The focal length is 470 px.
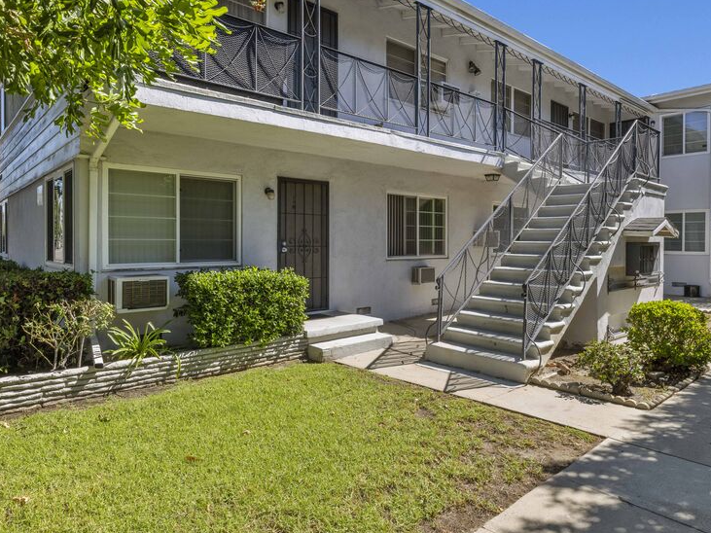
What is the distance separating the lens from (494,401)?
580 centimetres

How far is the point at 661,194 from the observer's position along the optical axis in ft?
35.9

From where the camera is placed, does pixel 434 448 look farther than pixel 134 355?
No

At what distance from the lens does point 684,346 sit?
693 cm

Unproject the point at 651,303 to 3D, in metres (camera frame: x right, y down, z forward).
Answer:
(4.61, 0.57, 7.45)

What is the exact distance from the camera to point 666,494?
12.2ft

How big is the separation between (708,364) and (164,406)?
793 centimetres

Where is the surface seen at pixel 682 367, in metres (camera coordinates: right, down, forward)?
(4.84, 1.48, 7.12)

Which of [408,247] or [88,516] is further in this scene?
[408,247]

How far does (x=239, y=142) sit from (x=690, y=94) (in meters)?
16.7

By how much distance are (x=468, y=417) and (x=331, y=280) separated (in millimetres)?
4827

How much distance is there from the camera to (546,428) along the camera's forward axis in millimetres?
5039

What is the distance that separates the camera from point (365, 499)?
358 cm

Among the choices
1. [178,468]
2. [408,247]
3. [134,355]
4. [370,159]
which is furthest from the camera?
[408,247]

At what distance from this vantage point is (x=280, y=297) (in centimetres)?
723

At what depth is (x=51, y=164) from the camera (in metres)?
7.90

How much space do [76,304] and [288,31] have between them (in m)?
6.11

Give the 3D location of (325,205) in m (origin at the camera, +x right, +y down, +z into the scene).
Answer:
(-0.62, -1.24, 9.45)

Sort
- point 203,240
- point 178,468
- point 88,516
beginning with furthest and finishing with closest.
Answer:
point 203,240 > point 178,468 > point 88,516

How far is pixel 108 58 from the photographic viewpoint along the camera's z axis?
11.0ft

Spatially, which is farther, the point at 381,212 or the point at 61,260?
the point at 381,212

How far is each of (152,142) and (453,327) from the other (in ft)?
18.3

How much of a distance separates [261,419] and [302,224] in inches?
189
